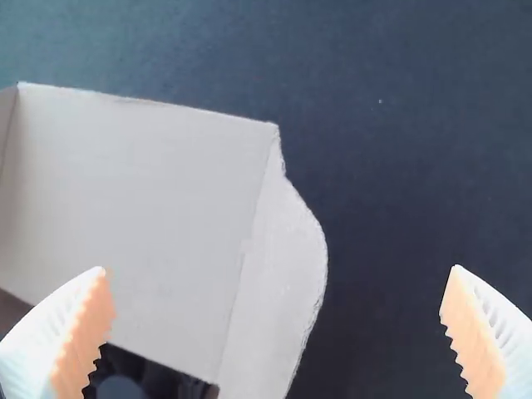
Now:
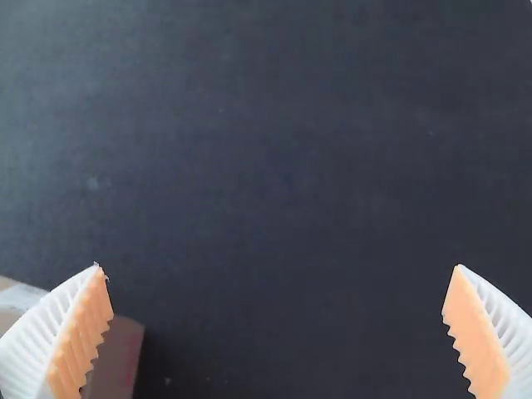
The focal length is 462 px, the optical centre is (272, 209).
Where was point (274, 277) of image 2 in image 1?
[418, 337]
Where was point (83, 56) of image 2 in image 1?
out of view
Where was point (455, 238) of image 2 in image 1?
out of view
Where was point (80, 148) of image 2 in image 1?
hidden
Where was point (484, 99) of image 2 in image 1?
out of view
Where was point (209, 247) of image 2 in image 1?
[349, 290]
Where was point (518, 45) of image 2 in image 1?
out of view
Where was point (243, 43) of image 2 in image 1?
[402, 18]
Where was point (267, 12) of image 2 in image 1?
out of view
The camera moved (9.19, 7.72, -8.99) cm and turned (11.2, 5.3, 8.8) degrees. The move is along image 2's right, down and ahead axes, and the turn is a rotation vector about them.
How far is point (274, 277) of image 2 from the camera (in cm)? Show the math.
In image 1: (418, 337)
Lens distortion: too large to triangulate
Depth ≈ 37.5 cm
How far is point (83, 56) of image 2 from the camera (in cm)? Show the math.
In image 1: out of view, so can't triangulate
Depth ≈ 50.2 cm
